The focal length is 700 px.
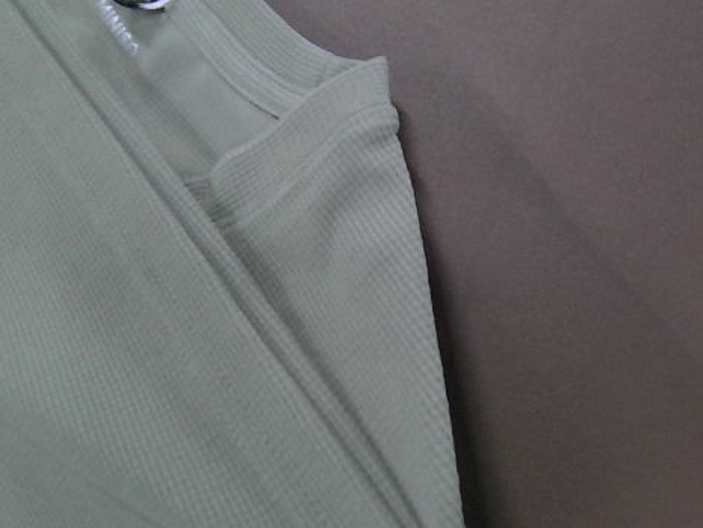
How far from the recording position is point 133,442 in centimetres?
20.7

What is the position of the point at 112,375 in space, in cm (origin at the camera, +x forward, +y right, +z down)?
(21.7, -7.2, 3.4)

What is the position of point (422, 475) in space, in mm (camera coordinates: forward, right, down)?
(175, 18, 54)

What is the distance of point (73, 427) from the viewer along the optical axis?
8.58 inches

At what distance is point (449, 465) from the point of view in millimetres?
171

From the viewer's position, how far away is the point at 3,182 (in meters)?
0.254

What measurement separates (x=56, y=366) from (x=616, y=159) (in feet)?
0.603

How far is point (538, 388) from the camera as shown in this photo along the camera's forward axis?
0.200 m

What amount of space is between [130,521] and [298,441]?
63 mm

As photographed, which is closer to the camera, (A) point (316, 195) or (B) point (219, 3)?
(A) point (316, 195)

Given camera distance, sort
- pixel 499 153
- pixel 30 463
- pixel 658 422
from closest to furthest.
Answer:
pixel 658 422
pixel 499 153
pixel 30 463

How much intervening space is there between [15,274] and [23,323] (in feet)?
0.059

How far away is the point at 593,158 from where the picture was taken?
205 millimetres

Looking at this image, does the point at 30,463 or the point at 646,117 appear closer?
the point at 646,117

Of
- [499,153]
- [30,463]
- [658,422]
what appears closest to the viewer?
[658,422]

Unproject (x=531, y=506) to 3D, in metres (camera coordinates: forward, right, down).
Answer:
(0.196, 0.052, 0.070)

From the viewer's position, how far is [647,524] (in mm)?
187

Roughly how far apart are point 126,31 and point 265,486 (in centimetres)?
16.3

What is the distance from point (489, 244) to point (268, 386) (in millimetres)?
78

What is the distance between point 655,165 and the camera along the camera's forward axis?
200 mm

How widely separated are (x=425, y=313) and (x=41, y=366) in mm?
126

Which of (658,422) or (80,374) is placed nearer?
(658,422)

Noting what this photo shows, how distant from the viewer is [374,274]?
0.667 feet
